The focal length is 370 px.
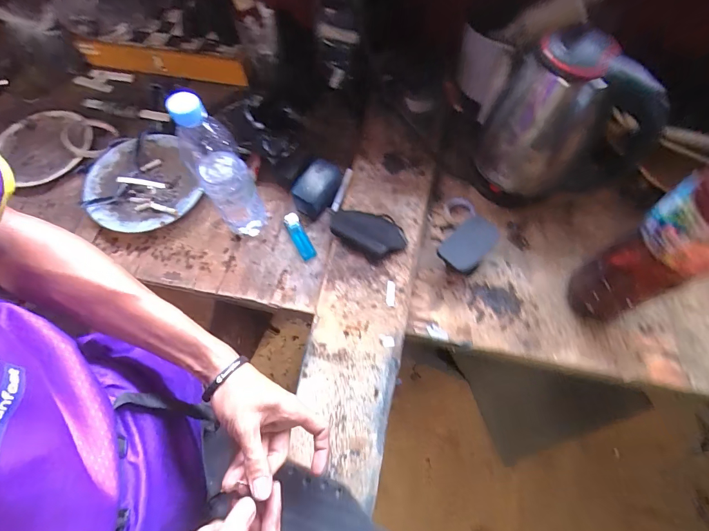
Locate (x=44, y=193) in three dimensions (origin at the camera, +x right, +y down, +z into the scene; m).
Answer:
(-0.512, -0.119, 0.608)

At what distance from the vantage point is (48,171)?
0.655 metres

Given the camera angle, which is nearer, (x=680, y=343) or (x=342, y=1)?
(x=680, y=343)

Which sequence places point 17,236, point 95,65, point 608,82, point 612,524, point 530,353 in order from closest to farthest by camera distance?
point 17,236 < point 608,82 < point 530,353 < point 95,65 < point 612,524

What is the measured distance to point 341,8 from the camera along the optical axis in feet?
1.934

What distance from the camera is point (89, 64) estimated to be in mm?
763

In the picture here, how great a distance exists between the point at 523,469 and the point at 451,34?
1.166 m

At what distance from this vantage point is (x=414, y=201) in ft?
1.880

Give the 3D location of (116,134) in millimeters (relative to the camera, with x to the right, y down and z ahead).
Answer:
(-436, -241, 675)

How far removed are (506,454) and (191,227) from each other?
1.081 metres

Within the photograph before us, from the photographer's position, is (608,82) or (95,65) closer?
(608,82)

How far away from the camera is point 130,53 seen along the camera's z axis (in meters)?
0.724

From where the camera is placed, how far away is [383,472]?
3.901 ft

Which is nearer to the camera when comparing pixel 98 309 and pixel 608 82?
pixel 98 309

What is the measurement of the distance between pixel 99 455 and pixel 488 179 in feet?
1.870

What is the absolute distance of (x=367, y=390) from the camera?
18.60 inches

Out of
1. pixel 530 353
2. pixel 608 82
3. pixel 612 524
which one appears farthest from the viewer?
pixel 612 524

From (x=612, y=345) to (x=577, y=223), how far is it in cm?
19.2

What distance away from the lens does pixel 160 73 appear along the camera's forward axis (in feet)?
2.427

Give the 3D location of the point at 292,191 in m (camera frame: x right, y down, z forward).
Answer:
(-0.094, -0.112, 0.560)

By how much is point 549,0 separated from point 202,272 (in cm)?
66.3

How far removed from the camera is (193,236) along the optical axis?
1.937ft

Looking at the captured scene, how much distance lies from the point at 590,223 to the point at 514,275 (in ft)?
0.526
